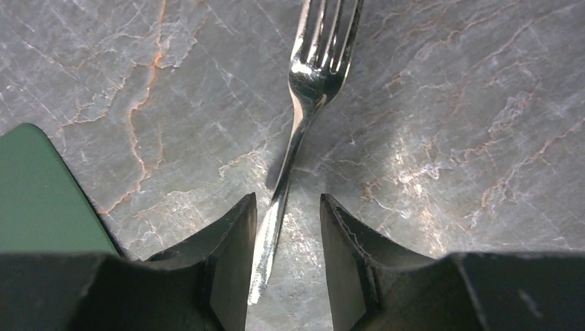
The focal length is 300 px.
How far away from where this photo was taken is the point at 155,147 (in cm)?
17.2

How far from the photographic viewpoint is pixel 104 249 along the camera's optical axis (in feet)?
0.68

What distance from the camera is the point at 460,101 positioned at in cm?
13.0

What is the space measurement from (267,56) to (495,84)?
0.10 metres

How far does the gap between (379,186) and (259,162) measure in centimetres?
6.4

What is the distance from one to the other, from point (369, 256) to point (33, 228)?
256mm

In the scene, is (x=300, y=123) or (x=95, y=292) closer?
(x=95, y=292)

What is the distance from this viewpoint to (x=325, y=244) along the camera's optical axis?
12.5cm

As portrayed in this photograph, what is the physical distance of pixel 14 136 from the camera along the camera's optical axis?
19.2 cm

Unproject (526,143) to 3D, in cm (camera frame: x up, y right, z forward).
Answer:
(1.0, 10.4, 13.0)

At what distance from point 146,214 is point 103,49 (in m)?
0.10

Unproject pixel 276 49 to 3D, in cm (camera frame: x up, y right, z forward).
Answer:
(5.5, -0.7, 14.0)

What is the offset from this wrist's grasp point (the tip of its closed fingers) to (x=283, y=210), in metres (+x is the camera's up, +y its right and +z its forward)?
(-0.008, -0.003, 0.018)

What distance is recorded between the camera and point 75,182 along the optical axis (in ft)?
0.64

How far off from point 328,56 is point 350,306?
0.11 metres

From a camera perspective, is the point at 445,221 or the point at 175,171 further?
the point at 175,171

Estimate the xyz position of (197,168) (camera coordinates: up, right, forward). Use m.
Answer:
(-0.001, -0.054, 0.171)

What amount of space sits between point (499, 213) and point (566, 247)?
0.04 meters

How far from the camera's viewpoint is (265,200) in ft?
0.55

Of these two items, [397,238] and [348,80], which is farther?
[397,238]

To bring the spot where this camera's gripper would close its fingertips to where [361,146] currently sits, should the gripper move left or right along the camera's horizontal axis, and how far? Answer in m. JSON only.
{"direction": "right", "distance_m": 0.036}

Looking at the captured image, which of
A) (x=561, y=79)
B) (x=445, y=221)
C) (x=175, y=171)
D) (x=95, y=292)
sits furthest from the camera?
(x=175, y=171)

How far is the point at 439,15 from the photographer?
4.78 inches

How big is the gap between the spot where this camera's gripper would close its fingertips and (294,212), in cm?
2.0

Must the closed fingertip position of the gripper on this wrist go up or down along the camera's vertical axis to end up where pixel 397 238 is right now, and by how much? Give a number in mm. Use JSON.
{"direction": "down", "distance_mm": 22}

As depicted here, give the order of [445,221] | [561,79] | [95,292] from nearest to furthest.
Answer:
[95,292], [561,79], [445,221]

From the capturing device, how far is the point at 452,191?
14.4 cm
